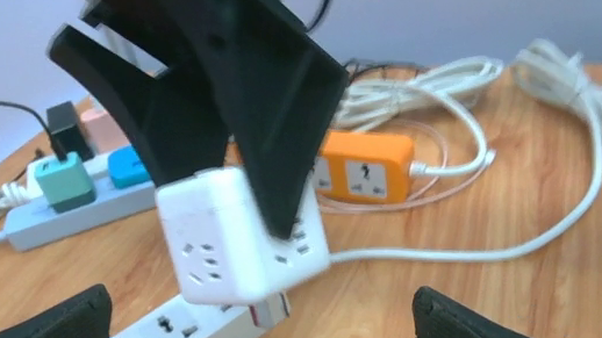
**Moving from the white adapter located at (237, 265) to the teal adapter located at (63, 179), does the horizontal pixel coordinate increase?**
no

**Counting items across the picture from one side, which side, right or left, should you count from for the teal adapter located at (63, 179) to be counted after the white adapter located at (237, 265)?**
right

**Suppose a laser rangefinder on the camera measures both. Which reflection returns sooner, the white adapter located at (237, 265) or the teal adapter located at (63, 179)?**
the white adapter

